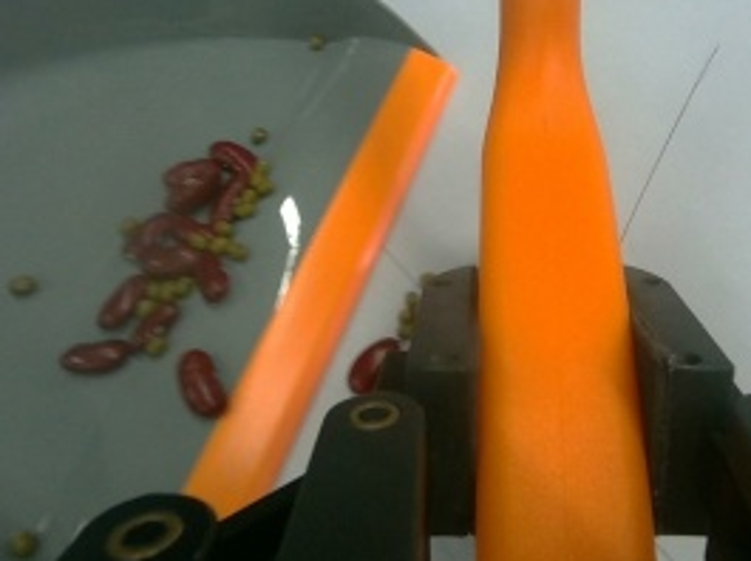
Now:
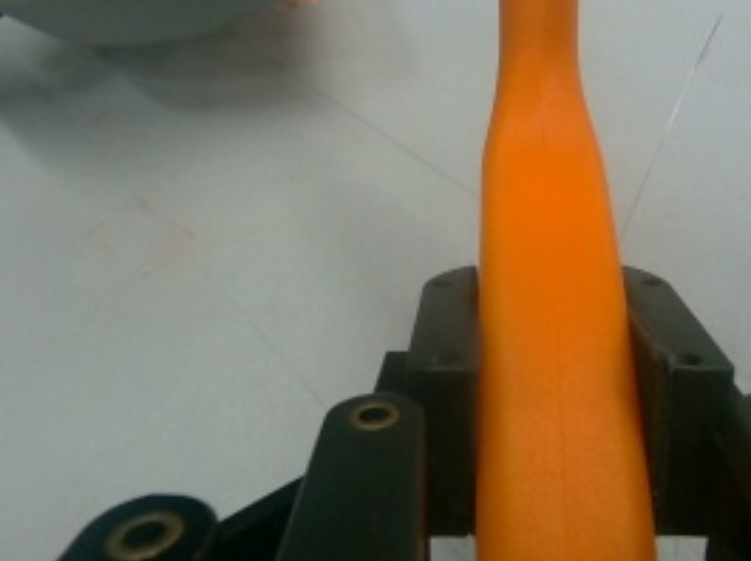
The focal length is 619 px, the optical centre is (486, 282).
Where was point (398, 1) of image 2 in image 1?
[447, 11]
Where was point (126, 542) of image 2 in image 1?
on the gripper
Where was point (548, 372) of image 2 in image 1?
moved
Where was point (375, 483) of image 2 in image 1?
on the gripper
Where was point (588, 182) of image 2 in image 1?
moved
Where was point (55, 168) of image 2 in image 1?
out of view
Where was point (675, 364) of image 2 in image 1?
on the gripper
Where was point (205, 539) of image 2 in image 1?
on the gripper
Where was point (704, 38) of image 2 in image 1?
out of view
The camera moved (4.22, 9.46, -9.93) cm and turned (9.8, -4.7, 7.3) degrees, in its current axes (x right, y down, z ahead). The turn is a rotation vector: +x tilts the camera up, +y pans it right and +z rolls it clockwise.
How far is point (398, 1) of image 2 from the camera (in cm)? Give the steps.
Same point in image 1: (447, 11)
Lens distortion: small
With the camera's turn undone = (447, 11) rotated by (-9.8, 4.7, -7.3) degrees = (473, 133)
Disparity in y = 133 - 1 = 132 px
Pixels from centre = 133 - 282 = -149 px
Depth = (focal length · move down - pixels from centre · move ahead) / disparity = (619 · 9.46 - (-149) · (-9.93)) / 132 = (5855.74 - 1479.57) / 132 = 4376.17 / 132 = 33.2 cm
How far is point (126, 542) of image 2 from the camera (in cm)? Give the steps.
Same point in image 1: it moves with the camera, so can't triangulate
Depth ≈ 5.6 cm
